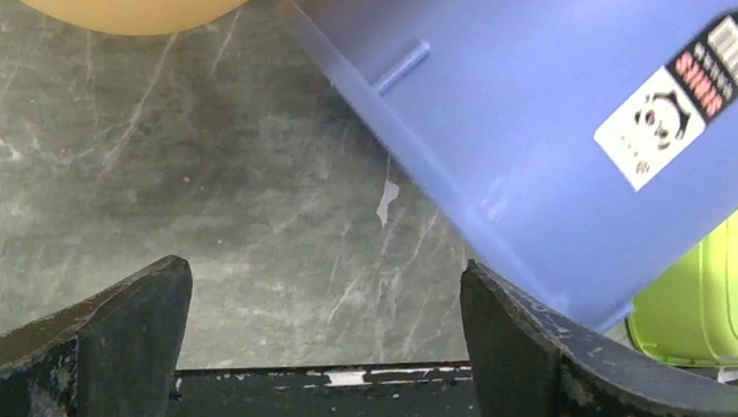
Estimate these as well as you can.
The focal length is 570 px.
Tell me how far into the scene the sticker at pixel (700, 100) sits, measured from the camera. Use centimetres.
21.2

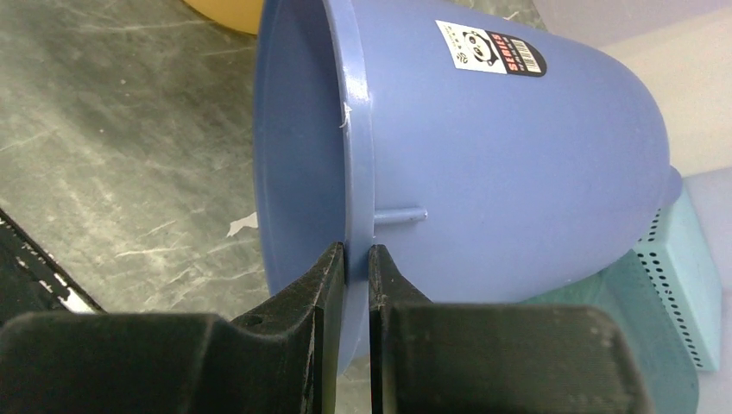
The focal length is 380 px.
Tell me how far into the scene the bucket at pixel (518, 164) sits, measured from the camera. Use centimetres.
17.7

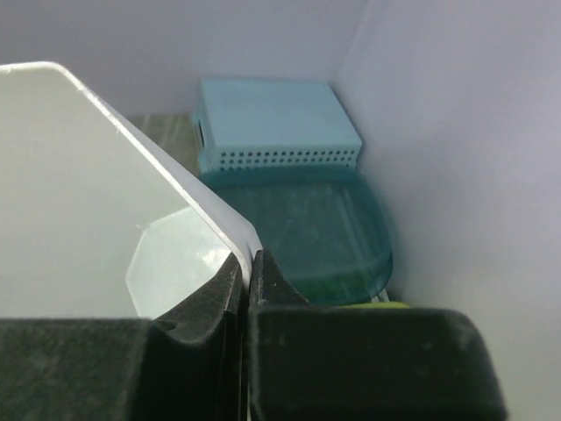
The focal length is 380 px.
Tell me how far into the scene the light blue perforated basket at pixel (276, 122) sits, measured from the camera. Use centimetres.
67.1

